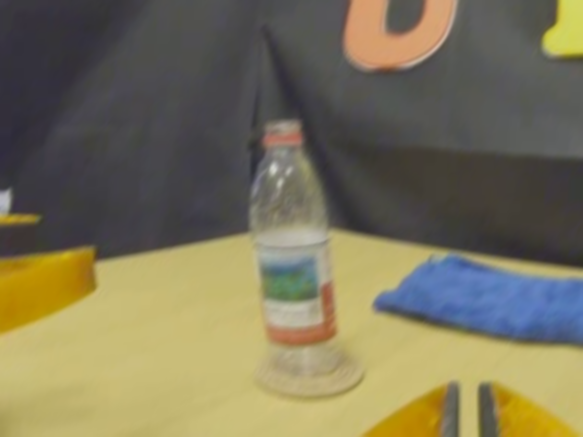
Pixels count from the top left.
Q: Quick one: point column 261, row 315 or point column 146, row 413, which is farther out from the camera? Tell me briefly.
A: point column 261, row 315
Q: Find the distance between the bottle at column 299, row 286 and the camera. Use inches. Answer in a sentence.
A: That's 14.8 inches.
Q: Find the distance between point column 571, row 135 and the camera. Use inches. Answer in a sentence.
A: It's roughly 26.3 inches from the lens.
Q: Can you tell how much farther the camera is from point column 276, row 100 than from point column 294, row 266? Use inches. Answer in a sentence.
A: That's about 40.2 inches.
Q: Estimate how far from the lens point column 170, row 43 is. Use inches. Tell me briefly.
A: Somewhere near 51.4 inches.
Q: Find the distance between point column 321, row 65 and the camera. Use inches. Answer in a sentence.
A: That's 47.4 inches.
